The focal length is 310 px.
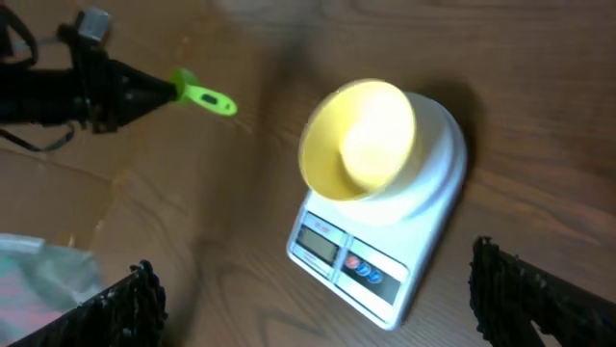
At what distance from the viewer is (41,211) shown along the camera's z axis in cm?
80.7

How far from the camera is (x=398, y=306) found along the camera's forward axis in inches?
10.80

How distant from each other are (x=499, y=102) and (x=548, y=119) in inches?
1.71

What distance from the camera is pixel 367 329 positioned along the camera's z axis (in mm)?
304

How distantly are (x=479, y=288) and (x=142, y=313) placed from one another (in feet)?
0.306

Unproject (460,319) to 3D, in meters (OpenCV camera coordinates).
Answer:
(0.129, 0.122, 0.256)

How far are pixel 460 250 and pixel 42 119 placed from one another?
0.431m

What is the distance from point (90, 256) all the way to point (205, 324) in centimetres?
66.7

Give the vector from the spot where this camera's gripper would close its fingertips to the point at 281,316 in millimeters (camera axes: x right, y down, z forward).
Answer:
(-28, 139, 279)

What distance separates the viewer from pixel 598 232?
222 millimetres

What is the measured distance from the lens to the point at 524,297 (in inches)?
2.79

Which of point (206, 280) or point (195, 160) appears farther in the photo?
point (195, 160)

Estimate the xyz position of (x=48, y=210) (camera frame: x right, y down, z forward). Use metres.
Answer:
(-0.678, 0.102, 0.817)

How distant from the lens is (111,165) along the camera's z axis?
879mm

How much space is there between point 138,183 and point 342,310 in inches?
26.67

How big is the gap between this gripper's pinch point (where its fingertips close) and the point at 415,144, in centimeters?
19.2

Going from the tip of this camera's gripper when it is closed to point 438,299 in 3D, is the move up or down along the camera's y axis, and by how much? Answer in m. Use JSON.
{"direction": "down", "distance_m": 0.077}

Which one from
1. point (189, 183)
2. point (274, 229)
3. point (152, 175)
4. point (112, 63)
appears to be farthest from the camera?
point (152, 175)

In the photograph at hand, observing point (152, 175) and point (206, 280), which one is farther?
point (152, 175)

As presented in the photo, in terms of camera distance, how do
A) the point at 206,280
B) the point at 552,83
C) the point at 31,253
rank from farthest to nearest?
the point at 31,253, the point at 206,280, the point at 552,83

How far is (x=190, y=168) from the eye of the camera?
0.645 meters

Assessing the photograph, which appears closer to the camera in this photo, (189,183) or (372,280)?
(372,280)

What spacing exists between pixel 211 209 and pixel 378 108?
14.04 inches

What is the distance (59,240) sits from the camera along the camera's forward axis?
2.792ft

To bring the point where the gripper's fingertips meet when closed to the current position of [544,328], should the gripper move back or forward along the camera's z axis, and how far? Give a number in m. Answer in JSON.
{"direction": "back", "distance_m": 0.033}

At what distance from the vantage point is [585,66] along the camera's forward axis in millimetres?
261

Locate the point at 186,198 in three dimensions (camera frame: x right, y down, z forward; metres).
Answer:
(-0.234, 0.052, 0.615)
